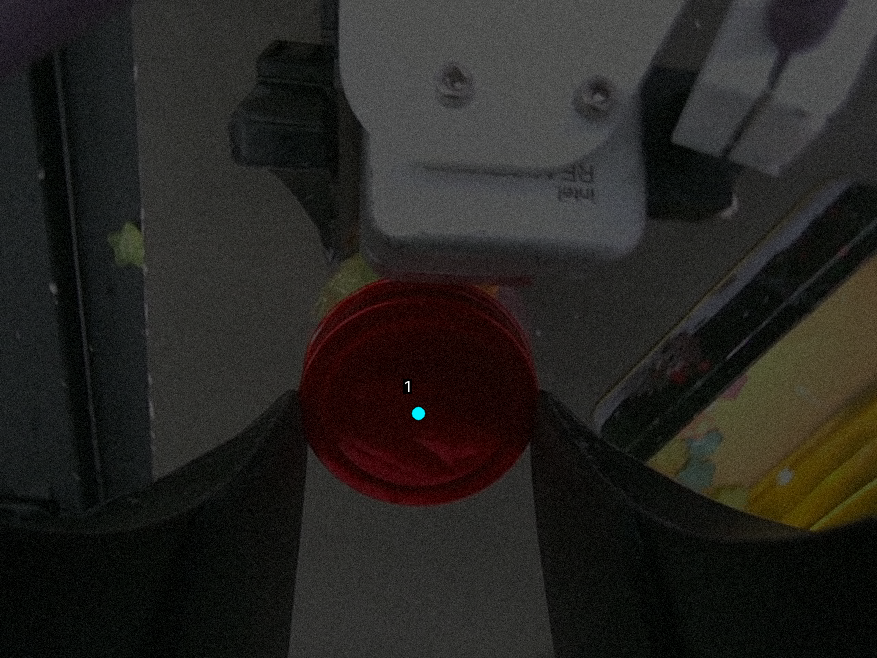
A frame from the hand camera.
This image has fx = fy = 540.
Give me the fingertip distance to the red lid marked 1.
~1.2 centimetres
